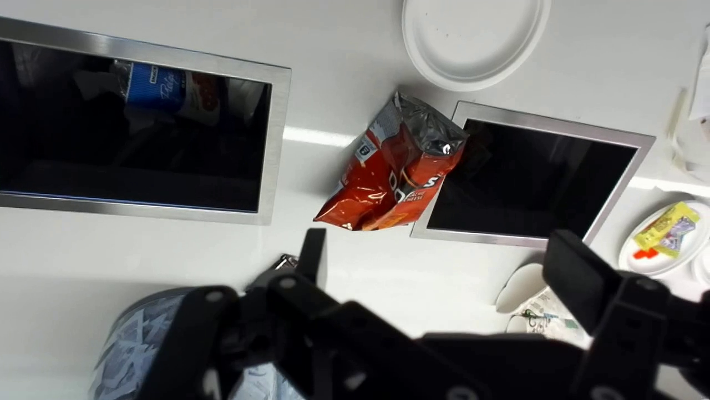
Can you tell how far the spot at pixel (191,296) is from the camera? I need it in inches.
4.2 in.
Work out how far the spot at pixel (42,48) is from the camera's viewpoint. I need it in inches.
14.1 in.
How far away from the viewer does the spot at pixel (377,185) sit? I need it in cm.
43.0 cm.
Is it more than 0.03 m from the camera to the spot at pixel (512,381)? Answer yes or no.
Yes.
